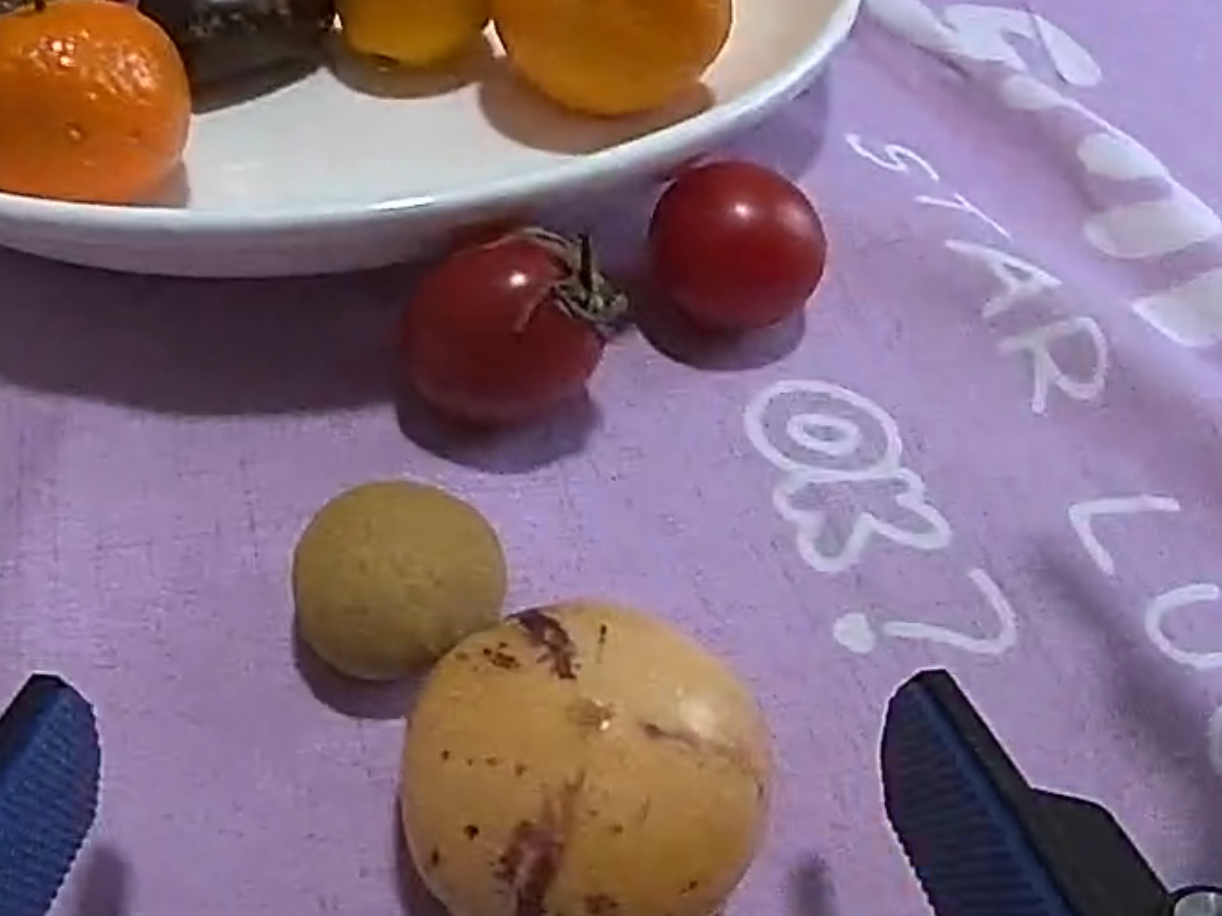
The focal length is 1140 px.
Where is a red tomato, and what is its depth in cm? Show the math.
Position in the image: (740, 246)
Endpoints: (649, 246), (826, 246)
Size in the image = 826 − 649 = 177 px
True size ≈ 3.2 cm
Depth = focal length × true size / size in the image = 1140 × 3.2 / 177 = 20.6 cm
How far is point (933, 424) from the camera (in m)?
0.193
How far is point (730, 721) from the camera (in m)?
0.121
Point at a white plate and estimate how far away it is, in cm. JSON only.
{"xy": [340, 170], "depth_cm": 22.0}
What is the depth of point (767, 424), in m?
0.192
